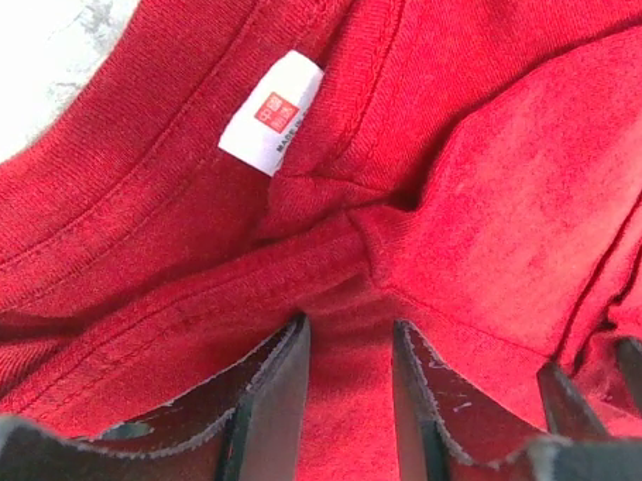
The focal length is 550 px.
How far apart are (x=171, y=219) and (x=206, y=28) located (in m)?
0.04

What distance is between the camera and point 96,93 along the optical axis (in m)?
0.10

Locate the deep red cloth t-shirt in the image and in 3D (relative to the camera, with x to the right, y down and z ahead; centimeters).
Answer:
(512, 177), at (5.0, -1.7, 14.1)

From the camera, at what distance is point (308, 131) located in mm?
118

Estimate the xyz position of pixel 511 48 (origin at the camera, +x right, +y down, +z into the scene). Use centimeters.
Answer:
(4.3, -4.3, 12.3)

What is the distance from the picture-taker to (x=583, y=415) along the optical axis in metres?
0.17

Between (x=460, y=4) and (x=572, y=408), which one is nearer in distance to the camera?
(x=460, y=4)

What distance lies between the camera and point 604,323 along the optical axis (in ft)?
0.63

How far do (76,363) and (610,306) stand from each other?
0.17 metres

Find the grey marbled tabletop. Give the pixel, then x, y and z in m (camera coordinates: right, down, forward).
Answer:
(4, 7), at (-0.051, -0.037, 0.094)

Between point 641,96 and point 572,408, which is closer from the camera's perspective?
point 641,96

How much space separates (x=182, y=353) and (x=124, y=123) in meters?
0.06

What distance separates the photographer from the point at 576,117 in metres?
0.14

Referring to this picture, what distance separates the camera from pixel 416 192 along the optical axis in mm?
134

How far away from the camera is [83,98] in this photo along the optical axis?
0.341 feet

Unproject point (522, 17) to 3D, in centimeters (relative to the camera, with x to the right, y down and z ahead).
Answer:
(4.4, -4.9, 12.0)

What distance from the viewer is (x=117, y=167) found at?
0.11 meters

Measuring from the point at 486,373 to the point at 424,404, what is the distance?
0.352 ft

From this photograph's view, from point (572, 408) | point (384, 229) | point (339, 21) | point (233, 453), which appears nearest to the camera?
point (233, 453)
